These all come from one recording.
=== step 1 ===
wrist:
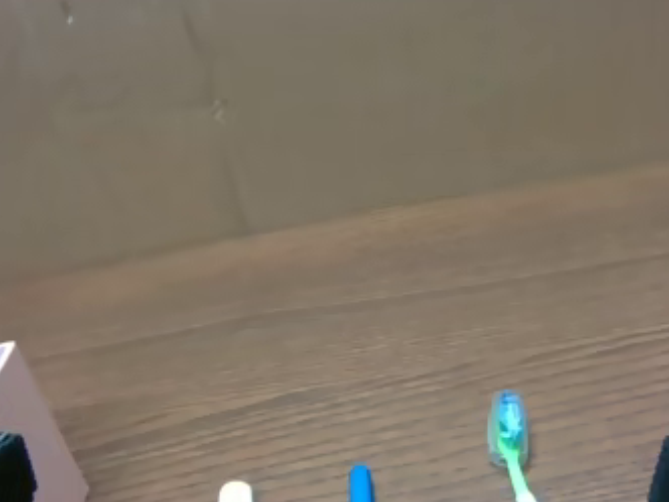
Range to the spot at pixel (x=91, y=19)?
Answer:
0.553 meters
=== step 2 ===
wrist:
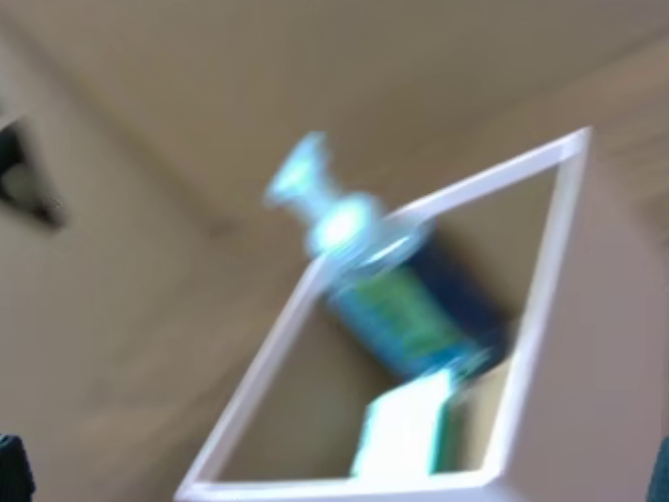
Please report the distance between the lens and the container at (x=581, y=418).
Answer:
0.233 meters
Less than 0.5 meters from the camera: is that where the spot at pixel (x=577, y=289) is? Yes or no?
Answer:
Yes
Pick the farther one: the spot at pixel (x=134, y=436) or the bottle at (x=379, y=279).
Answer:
The spot at pixel (x=134, y=436)
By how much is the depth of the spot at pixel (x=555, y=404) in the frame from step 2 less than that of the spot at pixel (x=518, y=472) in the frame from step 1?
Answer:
0.092 meters
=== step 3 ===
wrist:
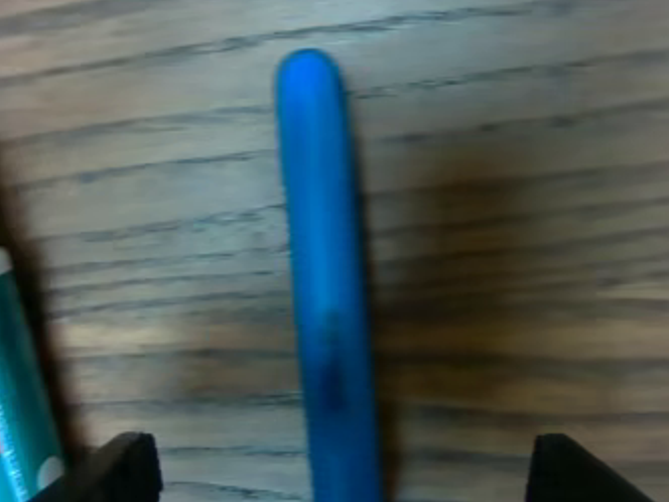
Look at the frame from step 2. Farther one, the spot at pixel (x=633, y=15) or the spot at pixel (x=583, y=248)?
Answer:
The spot at pixel (x=633, y=15)
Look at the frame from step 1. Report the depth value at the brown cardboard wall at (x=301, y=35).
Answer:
0.563 meters
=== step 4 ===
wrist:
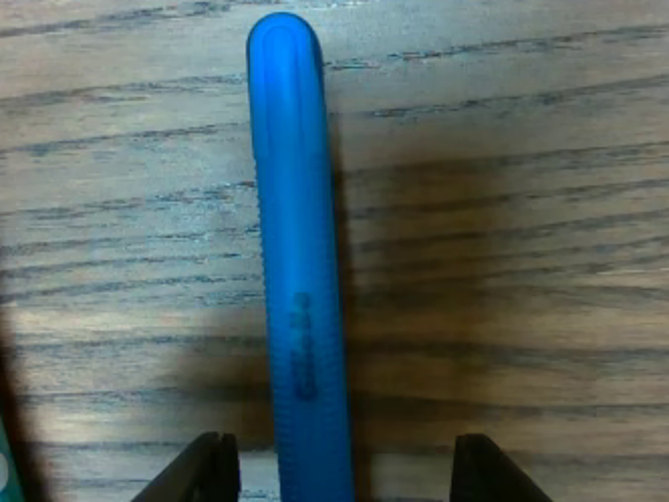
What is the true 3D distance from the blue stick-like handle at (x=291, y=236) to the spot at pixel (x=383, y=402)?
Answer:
0.034 meters
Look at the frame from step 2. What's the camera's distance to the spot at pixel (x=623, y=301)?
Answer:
0.282 meters
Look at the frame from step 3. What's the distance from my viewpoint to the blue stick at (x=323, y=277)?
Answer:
0.098 meters
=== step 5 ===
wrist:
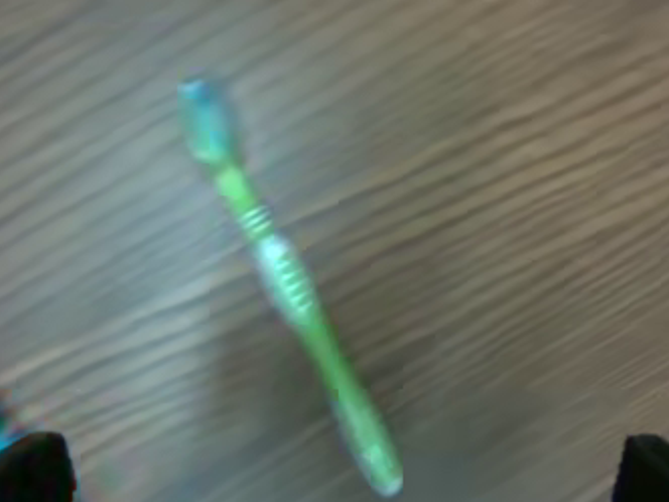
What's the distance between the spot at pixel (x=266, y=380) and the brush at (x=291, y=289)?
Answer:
0.041 meters
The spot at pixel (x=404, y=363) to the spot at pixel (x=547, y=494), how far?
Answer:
0.085 meters
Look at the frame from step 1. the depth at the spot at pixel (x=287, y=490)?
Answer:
0.343 meters
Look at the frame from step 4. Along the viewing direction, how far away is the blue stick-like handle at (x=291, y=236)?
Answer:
0.089 meters
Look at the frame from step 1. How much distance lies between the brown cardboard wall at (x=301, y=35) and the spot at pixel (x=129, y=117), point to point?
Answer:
0.173 meters
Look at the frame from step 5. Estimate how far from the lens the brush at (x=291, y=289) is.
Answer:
0.260 meters
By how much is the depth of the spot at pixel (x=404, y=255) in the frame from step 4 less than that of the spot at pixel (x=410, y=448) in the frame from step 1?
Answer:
0.250 meters
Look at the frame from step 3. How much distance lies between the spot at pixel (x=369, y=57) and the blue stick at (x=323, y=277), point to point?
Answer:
0.036 meters
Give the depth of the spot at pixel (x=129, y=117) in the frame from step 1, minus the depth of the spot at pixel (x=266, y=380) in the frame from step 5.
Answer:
0.321 meters
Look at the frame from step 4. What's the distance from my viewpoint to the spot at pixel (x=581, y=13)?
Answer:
0.095 meters
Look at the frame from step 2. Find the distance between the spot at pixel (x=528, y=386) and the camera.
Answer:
0.215 meters
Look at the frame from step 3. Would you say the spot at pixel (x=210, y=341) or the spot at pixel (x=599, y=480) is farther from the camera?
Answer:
The spot at pixel (x=210, y=341)
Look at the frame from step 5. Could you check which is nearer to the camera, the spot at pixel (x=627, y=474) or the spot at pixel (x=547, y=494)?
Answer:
The spot at pixel (x=627, y=474)
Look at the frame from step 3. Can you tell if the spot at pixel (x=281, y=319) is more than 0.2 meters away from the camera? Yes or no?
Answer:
No
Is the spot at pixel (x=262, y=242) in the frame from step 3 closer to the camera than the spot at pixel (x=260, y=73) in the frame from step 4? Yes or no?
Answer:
No
